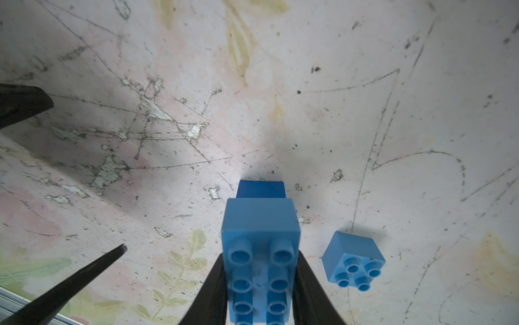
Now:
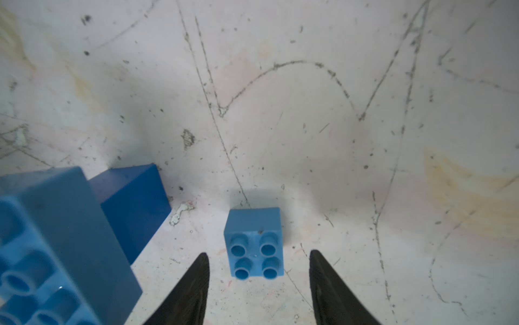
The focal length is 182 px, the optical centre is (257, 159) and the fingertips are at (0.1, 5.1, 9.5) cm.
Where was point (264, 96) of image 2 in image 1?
[410, 167]
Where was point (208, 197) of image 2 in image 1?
[324, 219]
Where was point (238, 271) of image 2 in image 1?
[343, 281]
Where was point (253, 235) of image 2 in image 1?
[364, 260]
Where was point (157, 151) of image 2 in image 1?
[307, 177]
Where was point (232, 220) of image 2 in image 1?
[345, 242]
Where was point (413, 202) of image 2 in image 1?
[460, 258]
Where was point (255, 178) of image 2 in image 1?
[368, 215]
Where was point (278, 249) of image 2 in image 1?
[379, 274]
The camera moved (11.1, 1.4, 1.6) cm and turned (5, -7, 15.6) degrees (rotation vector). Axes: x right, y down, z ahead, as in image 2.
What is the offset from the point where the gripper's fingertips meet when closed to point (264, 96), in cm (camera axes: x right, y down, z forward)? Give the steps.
In image 1: (410, 167)
Lens distortion: small
Corrected for the turn = (410, 167) rotated by (-5, 7, -15.6) degrees = (450, 135)
Shift in x = 450 - 264 = 186 px
Pixels from centre = 450 - 257 = 193 px
Depth = (focal length * move right - pixels from centre * move ahead) / shift = (182 * 11.1 - 193 * 1.6) / 186 = (2020.2 - 308.8) / 186 = 1711.4 / 186 = 9.2 cm
Right of the camera: about 0.4 cm
Down from the camera: about -2.9 cm
From the fingertips = (right, down, depth) - fingertips = (0.4, -2.9, 9.2) - (0.1, 5.1, 9.5) = (0.3, -8.0, -0.3) cm
Between the fingers? no
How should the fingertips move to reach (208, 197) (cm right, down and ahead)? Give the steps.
In image 1: (324, 219)
Lens distortion: small
Corrected for the turn = (324, 219) rotated by (-5, 7, -15.6) degrees = (370, 216)
Shift in x = 370 - 208 = 162 px
Pixels from centre = 370 - 257 = 113 px
Depth = (focal length * move right - pixels from centre * move ahead) / shift = (182 * 11.1 - 113 * 1.6) / 162 = (2020.2 - 180.8) / 162 = 1839.4 / 162 = 11.4 cm
Right of the camera: about -3.0 cm
Down from the camera: about 2.2 cm
From the fingertips = (right, down, depth) - fingertips = (-3.0, 2.2, 11.4) - (0.1, 5.1, 9.5) = (-3.1, -2.9, 1.9) cm
Between the fingers? no
